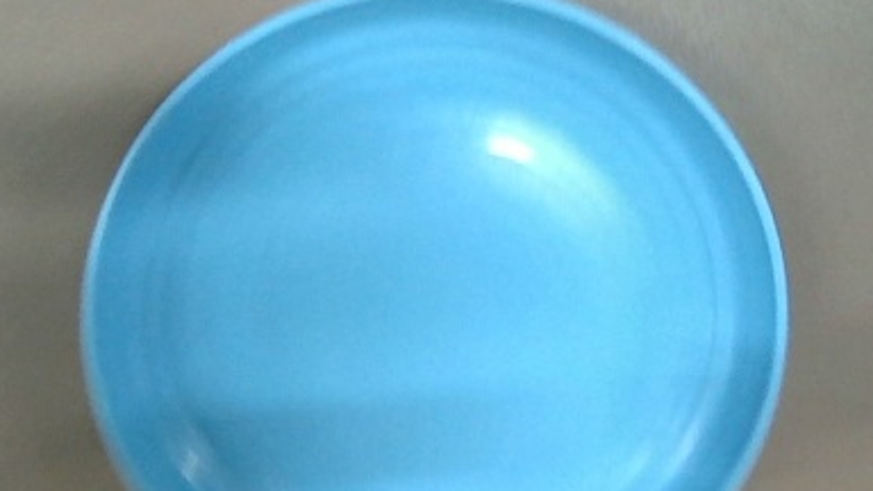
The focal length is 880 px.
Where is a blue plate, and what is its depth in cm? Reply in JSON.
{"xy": [437, 298], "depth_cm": 26.2}
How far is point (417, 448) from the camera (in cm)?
27.5
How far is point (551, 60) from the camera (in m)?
0.236
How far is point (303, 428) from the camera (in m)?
0.273
